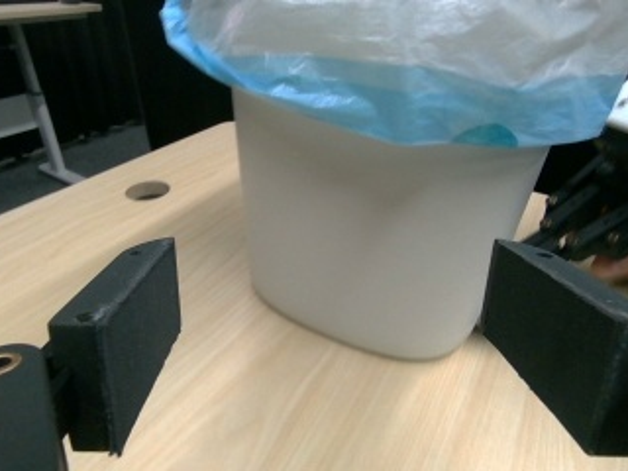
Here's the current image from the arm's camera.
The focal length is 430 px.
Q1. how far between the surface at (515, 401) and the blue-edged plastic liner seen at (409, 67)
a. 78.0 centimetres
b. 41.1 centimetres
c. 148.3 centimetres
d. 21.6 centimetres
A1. d.

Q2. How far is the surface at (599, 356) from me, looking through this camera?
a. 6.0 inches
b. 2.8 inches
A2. b.

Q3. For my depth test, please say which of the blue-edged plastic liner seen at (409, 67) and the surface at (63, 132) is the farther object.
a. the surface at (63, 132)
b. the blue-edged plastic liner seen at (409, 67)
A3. a.

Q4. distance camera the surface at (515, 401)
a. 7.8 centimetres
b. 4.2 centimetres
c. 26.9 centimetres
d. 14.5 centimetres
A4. c.

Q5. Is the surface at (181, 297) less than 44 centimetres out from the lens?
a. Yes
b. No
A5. a.

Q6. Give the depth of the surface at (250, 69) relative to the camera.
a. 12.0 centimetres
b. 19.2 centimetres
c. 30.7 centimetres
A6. b.

